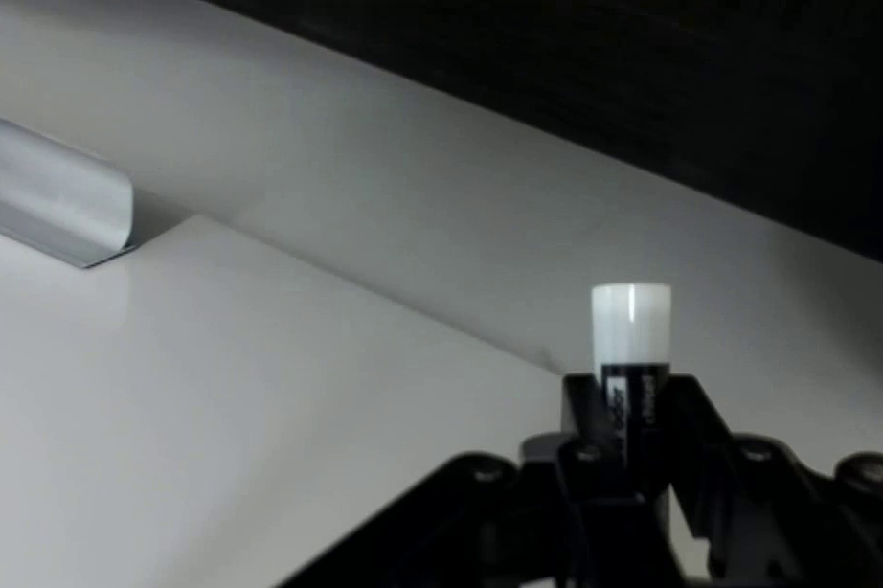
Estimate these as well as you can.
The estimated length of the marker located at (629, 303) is forty-one millimetres.
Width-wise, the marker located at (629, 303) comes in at sixteen millimetres.
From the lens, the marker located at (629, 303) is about one hundred fifty-six millimetres away.
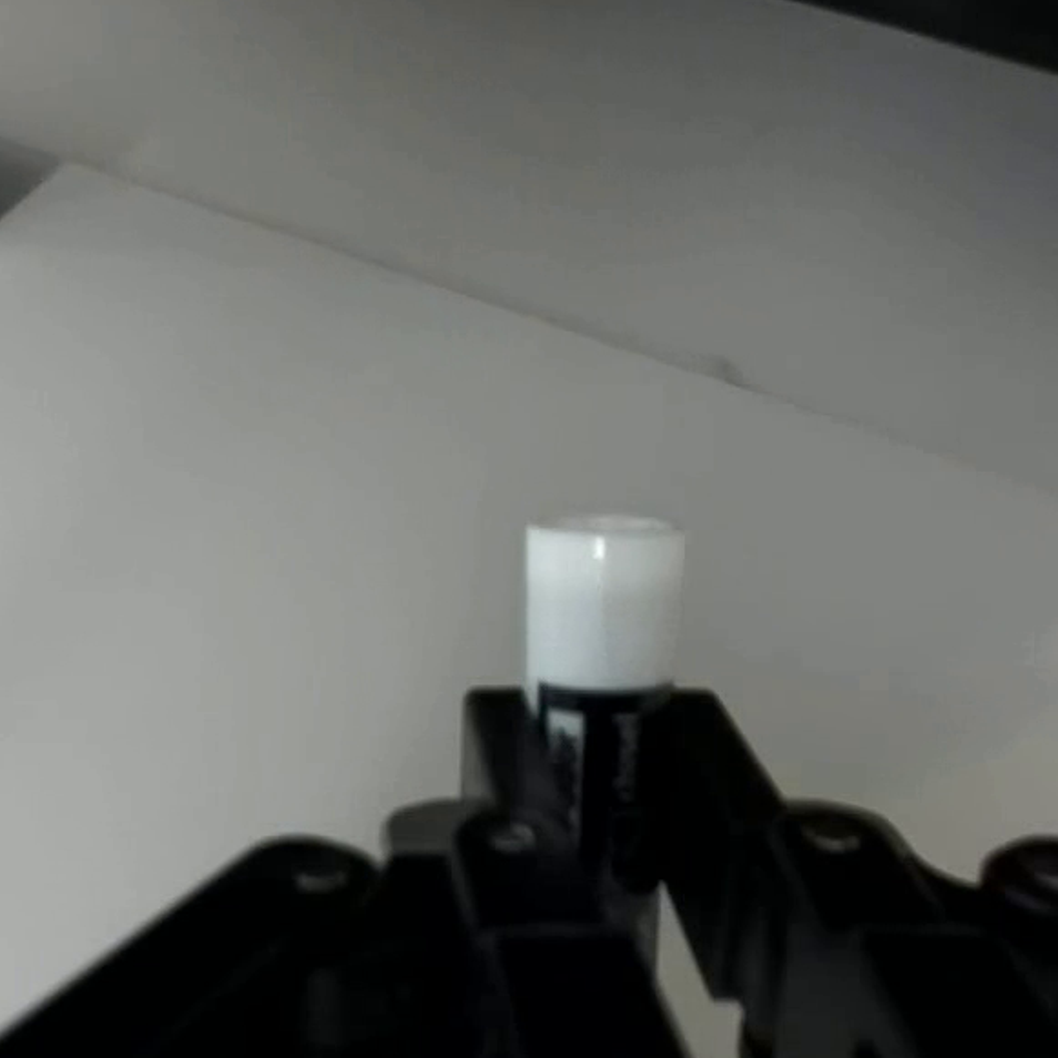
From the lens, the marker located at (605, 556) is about one hundred fifty-three millimetres away.
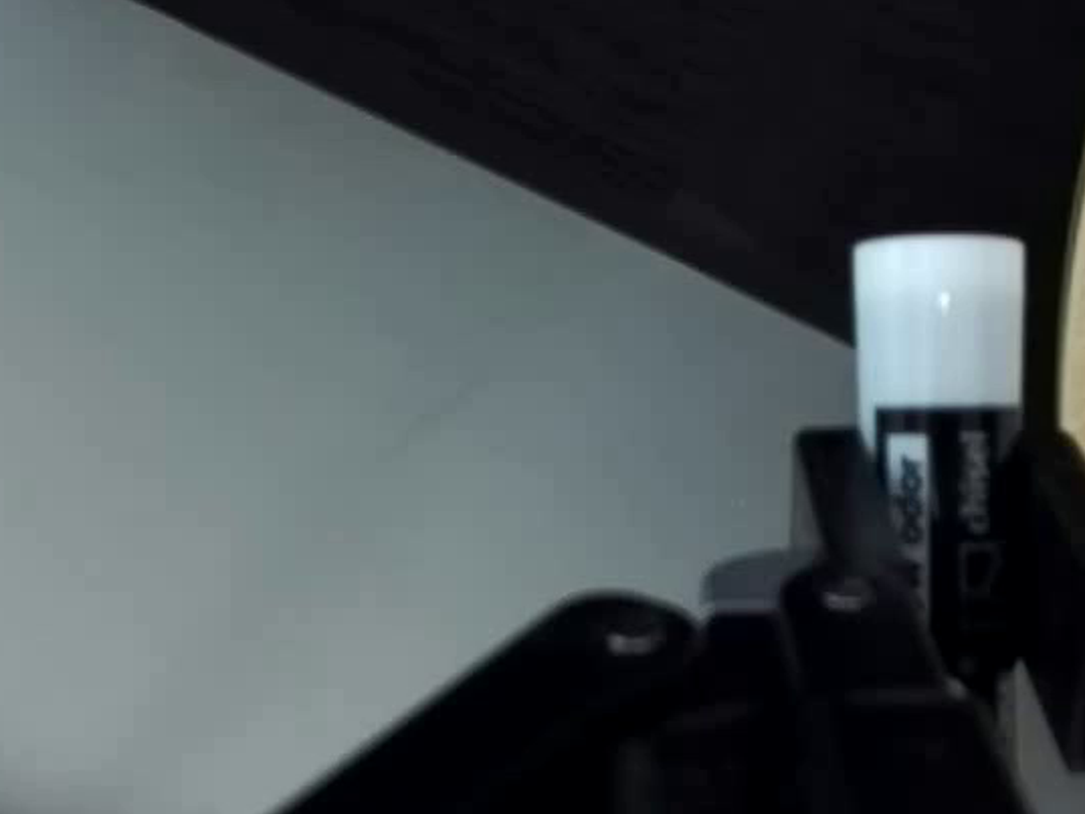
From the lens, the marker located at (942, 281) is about one hundred sixty-three millimetres away.
